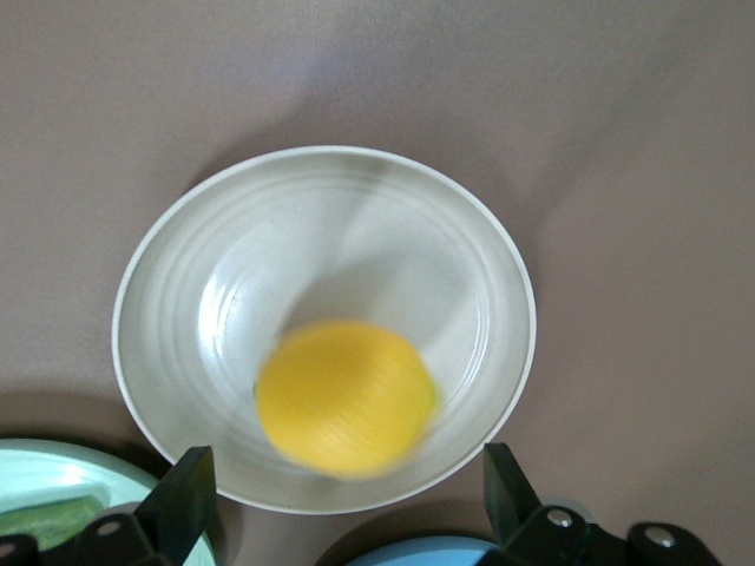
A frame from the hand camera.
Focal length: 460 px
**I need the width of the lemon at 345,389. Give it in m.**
0.081 m

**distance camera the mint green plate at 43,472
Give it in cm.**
24.3 cm

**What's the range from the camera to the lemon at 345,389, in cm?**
19.7 cm

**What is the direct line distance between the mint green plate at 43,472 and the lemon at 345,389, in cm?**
18.1 cm

